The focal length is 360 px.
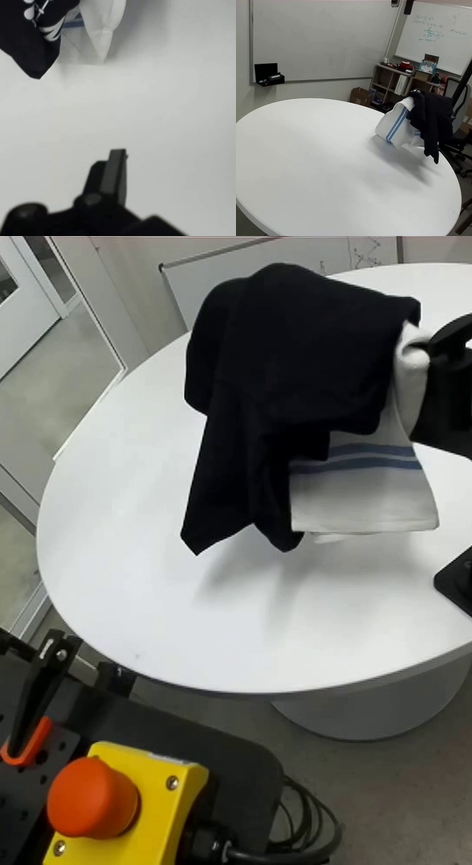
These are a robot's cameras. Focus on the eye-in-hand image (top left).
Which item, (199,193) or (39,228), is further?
(199,193)

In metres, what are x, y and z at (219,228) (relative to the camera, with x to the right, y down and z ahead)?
(0.205, 0.222, 0.711)

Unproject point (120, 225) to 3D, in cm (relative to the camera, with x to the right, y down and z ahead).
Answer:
(0.1, 3.1, 10.3)

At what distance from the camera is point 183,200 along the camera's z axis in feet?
2.323

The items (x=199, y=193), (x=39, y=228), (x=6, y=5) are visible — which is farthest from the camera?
(x=199, y=193)

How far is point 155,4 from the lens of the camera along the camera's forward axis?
628 millimetres

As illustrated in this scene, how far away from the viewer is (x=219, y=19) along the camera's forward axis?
614 millimetres

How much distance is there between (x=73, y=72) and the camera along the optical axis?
67.8 centimetres

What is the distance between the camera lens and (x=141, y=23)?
64.0 centimetres

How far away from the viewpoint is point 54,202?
2.485 ft

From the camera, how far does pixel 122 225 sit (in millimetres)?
103

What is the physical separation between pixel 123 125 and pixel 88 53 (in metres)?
0.181

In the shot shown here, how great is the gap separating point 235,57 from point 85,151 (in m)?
0.332

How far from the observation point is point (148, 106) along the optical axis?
67.1cm

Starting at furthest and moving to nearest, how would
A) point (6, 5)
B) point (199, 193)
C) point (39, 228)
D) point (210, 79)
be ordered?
point (199, 193), point (210, 79), point (6, 5), point (39, 228)

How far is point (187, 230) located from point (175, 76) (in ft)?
1.036

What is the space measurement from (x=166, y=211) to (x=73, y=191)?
0.191m

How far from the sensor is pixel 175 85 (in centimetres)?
65.4

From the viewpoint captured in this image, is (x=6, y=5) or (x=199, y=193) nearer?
(x=6, y=5)

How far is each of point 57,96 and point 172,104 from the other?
0.704ft

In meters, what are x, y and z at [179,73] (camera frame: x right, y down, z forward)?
(0.112, -0.081, 0.648)

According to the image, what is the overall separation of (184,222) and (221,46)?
1.163 feet

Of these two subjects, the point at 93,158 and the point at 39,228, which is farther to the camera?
the point at 93,158
